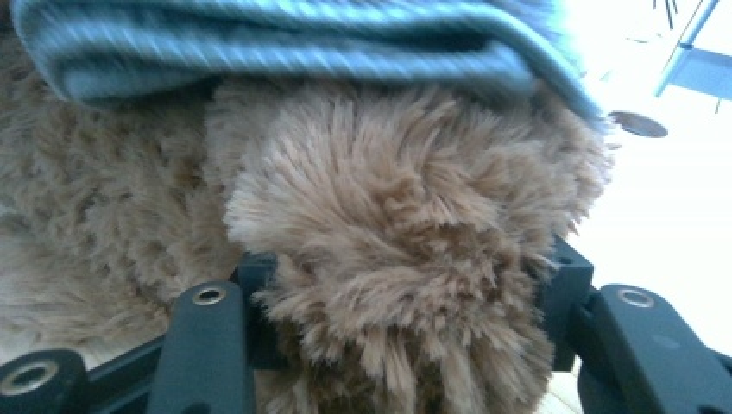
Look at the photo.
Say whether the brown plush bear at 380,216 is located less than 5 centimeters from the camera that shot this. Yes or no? No
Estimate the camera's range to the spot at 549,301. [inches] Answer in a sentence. The estimated depth of the spot at 549,301 from the camera is 2.9 inches.
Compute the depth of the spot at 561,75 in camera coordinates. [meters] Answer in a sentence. The z-distance from the camera to the spot at 561,75 is 0.074 meters.
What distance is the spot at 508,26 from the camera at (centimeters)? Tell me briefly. The spot at 508,26 is at a depth of 7.2 centimeters.
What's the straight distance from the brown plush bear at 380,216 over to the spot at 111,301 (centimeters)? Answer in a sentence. The estimated distance from the spot at 111,301 to the brown plush bear at 380,216 is 12.7 centimeters.
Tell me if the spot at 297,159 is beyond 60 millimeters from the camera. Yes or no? Yes
